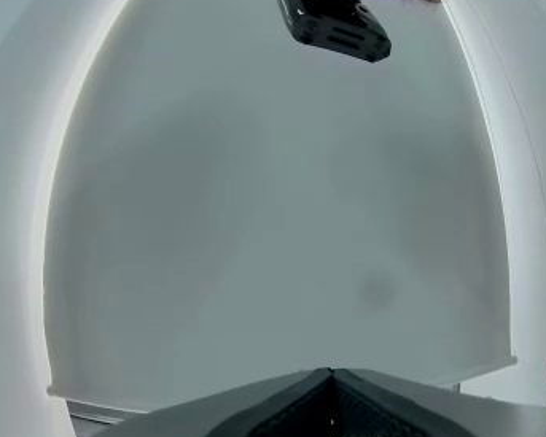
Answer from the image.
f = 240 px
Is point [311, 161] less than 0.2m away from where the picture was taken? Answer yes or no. No.
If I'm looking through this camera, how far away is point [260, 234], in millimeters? Around 304mm.
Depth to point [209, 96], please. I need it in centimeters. Around 35.6cm.
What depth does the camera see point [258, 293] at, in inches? Around 11.5in.
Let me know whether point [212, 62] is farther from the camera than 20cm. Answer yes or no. Yes.
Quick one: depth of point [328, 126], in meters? Around 0.335m.
